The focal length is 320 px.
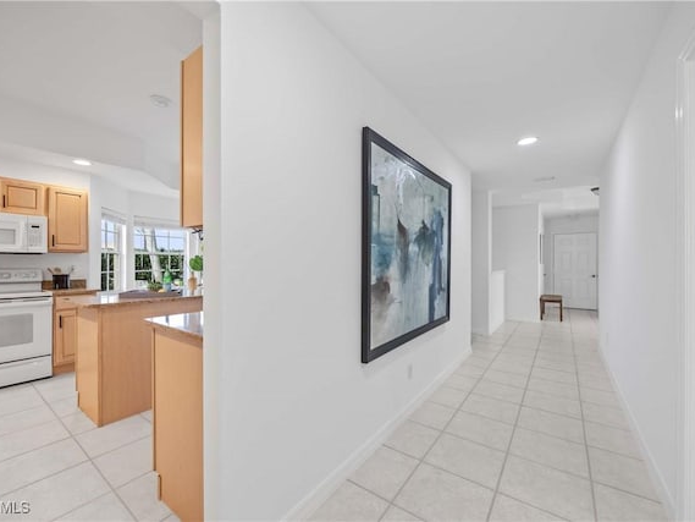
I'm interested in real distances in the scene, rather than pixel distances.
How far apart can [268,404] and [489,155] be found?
345 centimetres

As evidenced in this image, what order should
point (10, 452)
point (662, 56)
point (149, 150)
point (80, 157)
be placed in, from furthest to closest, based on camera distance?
point (149, 150)
point (80, 157)
point (10, 452)
point (662, 56)

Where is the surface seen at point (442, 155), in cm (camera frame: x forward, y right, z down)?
(323, 95, -105)

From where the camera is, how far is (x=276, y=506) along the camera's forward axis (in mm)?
1385

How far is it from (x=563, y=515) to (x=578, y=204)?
6888 millimetres

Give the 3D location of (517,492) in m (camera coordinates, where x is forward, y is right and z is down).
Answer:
(1.75, 0.91, 1.25)

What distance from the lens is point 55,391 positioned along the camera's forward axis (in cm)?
294

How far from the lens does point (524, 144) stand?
325 cm

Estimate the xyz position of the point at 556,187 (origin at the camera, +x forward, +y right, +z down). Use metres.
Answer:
(4.94, 3.14, -1.11)

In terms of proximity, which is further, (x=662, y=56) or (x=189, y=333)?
(x=662, y=56)

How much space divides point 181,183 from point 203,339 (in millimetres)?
756

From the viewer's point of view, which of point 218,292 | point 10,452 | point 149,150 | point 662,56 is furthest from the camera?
point 149,150

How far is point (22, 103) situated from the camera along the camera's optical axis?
278 cm

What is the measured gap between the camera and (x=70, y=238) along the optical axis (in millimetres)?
3643

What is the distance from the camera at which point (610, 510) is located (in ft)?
5.38

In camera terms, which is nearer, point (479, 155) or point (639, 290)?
point (639, 290)

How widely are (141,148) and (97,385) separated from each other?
8.85 feet

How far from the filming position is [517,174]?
4325 mm

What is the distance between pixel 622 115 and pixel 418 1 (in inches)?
86.3

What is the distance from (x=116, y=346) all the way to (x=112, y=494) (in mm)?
1105

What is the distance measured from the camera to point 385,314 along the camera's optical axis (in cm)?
211

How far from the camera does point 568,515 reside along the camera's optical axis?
62.9 inches

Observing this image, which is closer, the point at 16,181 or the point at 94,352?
the point at 94,352
